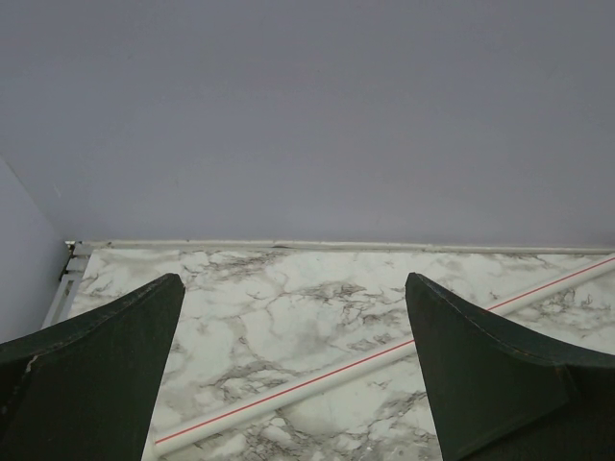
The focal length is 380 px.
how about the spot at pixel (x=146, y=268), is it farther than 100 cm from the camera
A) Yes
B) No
B
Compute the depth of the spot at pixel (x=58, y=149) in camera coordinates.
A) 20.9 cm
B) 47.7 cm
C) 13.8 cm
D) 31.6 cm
B
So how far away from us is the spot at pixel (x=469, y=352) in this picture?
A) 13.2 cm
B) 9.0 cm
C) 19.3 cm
B
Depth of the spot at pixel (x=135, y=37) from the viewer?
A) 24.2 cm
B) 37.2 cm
B
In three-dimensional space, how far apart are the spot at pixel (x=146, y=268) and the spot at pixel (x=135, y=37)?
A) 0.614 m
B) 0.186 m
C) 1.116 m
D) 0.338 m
D
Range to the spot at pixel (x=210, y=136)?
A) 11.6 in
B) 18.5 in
B
